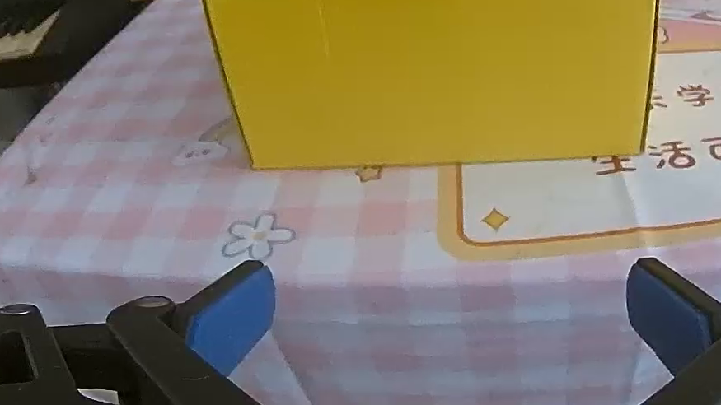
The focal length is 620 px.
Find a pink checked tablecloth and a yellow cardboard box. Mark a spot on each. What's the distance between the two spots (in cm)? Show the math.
Pink checked tablecloth: at (138, 177), depth ≈ 36.4 cm
Yellow cardboard box: at (442, 62), depth ≈ 31.6 cm
Difference in the image plane ≈ 21.2 cm
Depth difference = 36.4 − 31.6 = 4.8 cm
Total distance = √(difference in the image plane² + depth difference²) = √(21.2² + 4.8²) = 21.7 cm
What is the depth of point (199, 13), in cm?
59.6
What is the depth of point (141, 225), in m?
0.33
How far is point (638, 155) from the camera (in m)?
0.35
